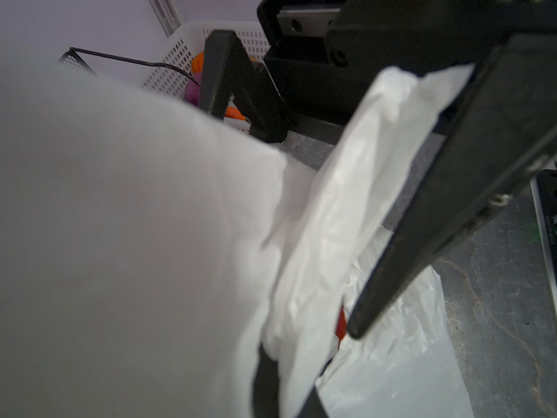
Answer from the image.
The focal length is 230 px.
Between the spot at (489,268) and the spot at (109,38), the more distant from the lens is the spot at (109,38).
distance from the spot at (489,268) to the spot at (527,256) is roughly 6cm
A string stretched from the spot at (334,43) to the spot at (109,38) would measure 54cm.
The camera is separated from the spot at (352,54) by 8cm.
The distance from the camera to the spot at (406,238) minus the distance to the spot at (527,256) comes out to -28cm.
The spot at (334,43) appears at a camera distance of 8cm.
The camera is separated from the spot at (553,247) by 34cm.
